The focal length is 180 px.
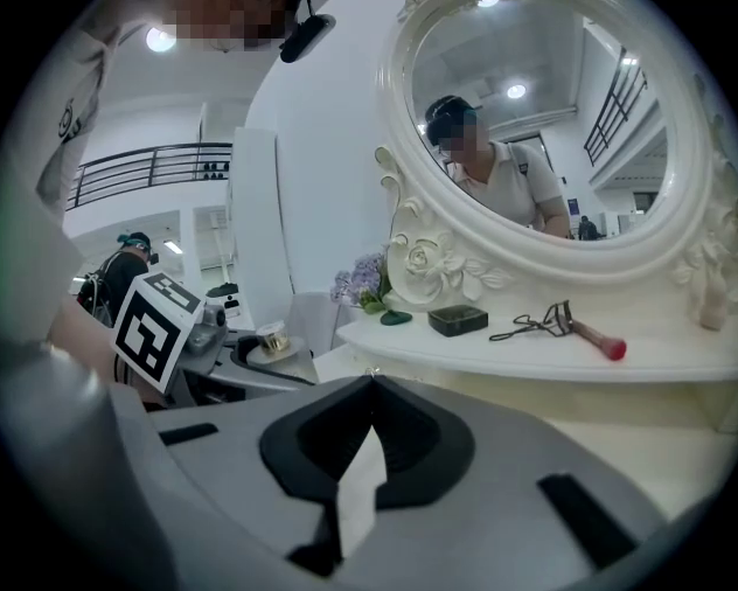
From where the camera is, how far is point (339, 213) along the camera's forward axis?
1.645ft

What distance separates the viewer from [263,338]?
15.5cm

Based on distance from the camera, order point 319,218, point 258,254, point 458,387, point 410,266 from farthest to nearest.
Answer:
point 258,254 > point 319,218 > point 410,266 > point 458,387

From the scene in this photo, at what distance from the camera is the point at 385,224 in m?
0.383

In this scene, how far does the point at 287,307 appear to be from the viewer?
2.978 ft

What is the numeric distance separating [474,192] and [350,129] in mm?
404

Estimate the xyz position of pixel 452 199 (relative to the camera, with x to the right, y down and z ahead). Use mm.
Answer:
(119, -137, 218)

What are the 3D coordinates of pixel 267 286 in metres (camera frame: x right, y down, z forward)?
(-0.518, -0.043, 0.835)

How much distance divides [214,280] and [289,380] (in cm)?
432.0

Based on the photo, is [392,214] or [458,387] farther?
[392,214]

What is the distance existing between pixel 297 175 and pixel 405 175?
638 mm

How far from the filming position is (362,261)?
0.363 meters

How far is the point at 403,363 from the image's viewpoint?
0.709 feet

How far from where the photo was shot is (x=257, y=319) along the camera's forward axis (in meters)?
0.801

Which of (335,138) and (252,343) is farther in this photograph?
(335,138)

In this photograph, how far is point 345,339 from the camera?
0.908 feet

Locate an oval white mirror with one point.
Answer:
[543,137]

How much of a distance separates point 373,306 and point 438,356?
0.215m
